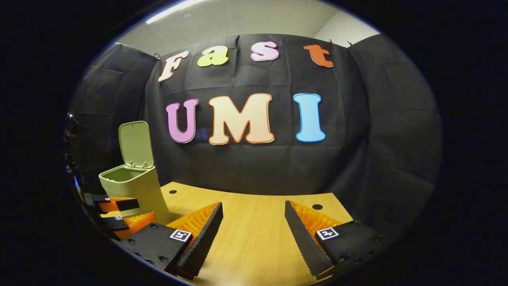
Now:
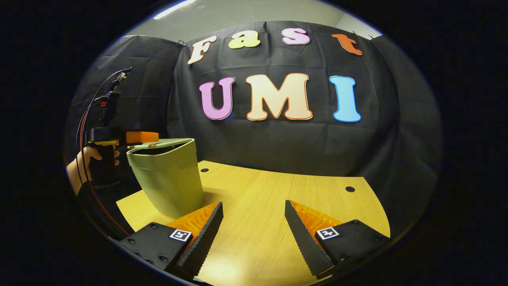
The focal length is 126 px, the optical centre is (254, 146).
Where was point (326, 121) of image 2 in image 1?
[288, 143]
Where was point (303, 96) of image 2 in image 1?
[265, 118]
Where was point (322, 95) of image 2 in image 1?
[284, 116]
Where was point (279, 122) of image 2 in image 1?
[240, 146]
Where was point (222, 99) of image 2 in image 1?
[186, 122]
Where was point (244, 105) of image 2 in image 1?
[206, 128]
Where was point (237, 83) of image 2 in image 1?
[200, 105]
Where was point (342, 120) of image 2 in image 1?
[305, 140]
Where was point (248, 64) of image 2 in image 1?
[213, 84]
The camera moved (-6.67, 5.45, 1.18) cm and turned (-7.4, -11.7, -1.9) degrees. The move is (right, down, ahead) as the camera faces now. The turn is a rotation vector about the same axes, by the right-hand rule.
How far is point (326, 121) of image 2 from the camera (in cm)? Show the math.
Same point in image 1: (288, 143)
Lens distortion: too large to triangulate
Depth ≈ 55.5 cm
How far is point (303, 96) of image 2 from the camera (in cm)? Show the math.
Same point in image 1: (265, 118)
Lens distortion: too large to triangulate
Depth ≈ 56.6 cm
